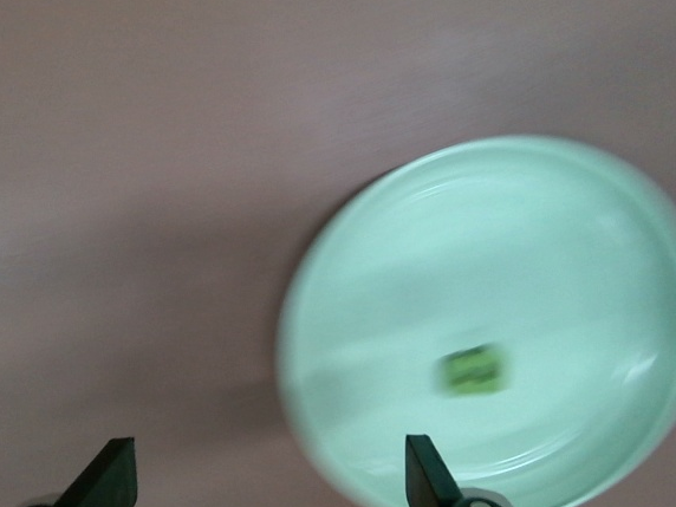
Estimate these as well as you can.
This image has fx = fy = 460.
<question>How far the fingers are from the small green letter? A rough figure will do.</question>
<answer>13 cm</answer>
